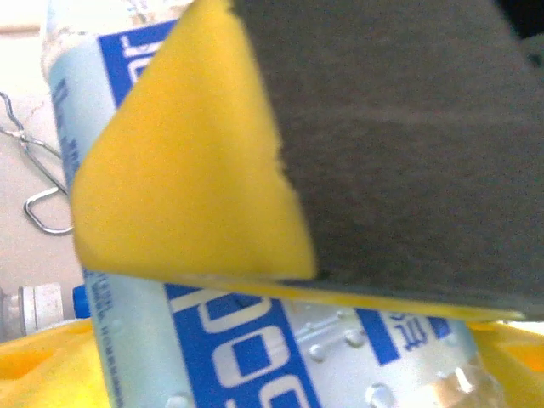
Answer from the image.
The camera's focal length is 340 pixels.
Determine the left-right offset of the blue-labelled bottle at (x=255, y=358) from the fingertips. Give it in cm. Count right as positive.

-0.4

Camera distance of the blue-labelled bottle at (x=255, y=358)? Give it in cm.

5.4

